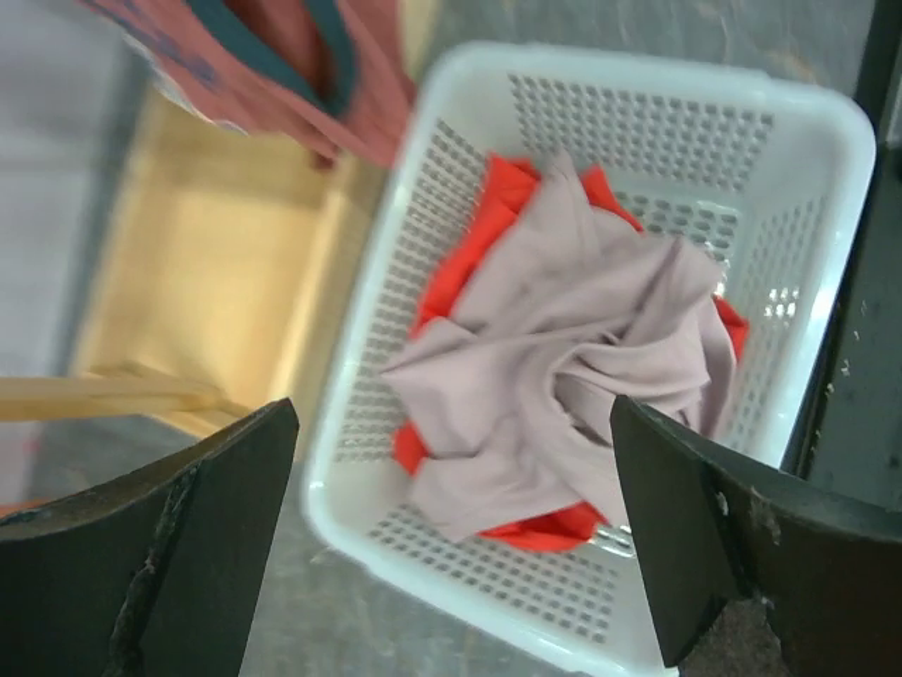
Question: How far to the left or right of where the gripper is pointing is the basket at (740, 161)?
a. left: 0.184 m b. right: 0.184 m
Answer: b

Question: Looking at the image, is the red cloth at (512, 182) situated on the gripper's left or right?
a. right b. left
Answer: a

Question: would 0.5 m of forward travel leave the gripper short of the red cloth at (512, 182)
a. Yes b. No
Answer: b

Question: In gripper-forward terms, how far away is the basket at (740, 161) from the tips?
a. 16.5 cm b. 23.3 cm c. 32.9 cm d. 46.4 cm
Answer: b

